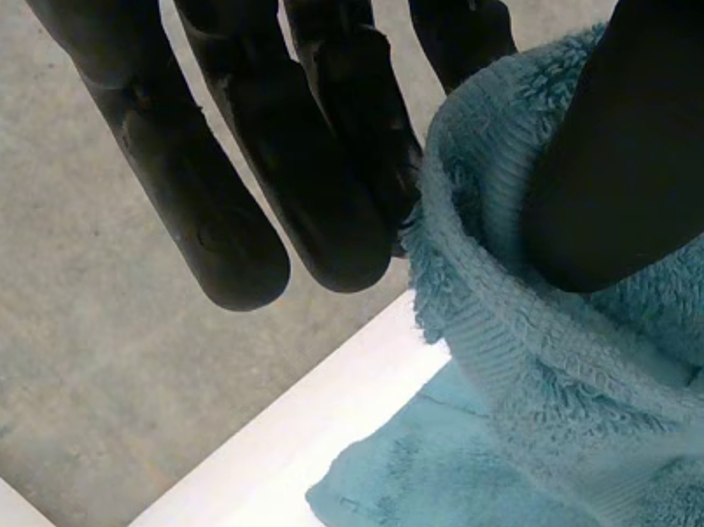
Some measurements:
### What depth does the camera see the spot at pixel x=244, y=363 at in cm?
66

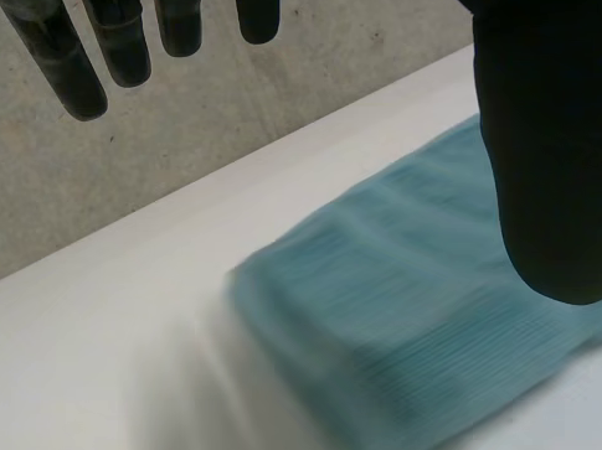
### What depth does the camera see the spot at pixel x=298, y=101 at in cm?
72

